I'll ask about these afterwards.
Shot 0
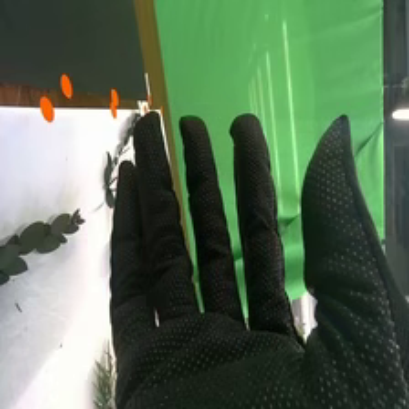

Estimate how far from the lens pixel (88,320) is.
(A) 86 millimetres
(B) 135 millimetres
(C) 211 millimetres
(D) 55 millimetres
C
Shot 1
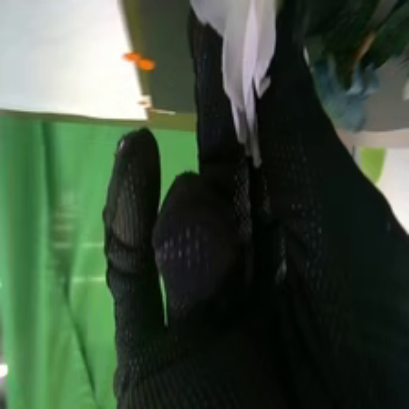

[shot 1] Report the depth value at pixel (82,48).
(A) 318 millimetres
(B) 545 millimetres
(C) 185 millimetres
C
